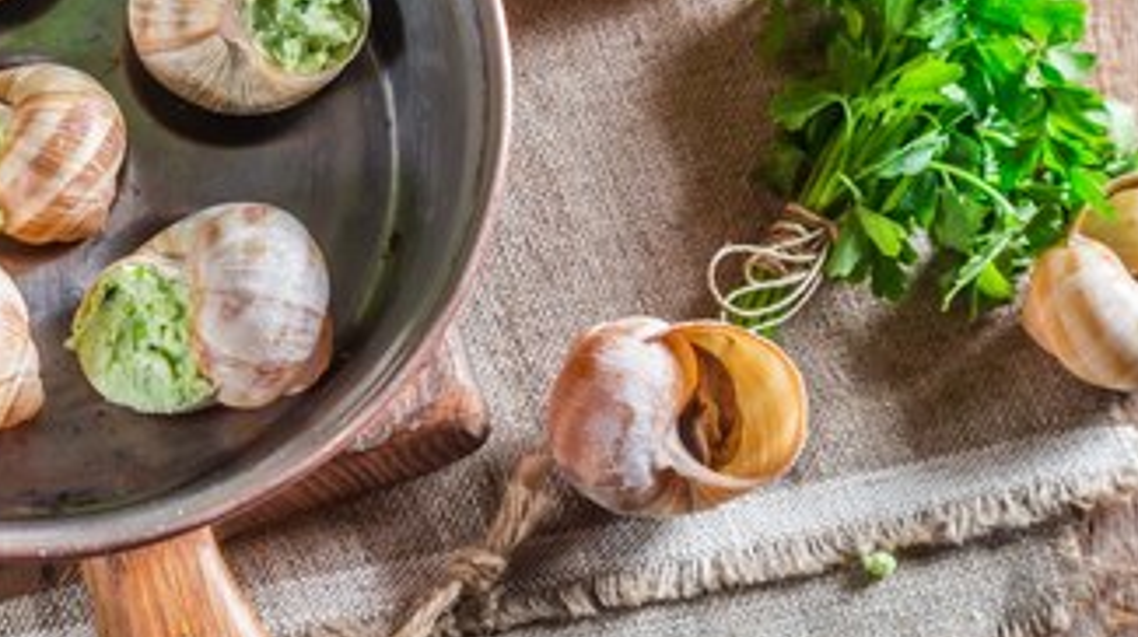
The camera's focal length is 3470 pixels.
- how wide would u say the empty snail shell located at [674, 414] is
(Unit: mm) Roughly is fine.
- 31 mm.
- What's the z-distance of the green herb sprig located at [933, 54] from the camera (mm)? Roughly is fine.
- 570 mm.
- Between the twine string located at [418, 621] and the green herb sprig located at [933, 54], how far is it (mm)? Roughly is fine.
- 126 mm.
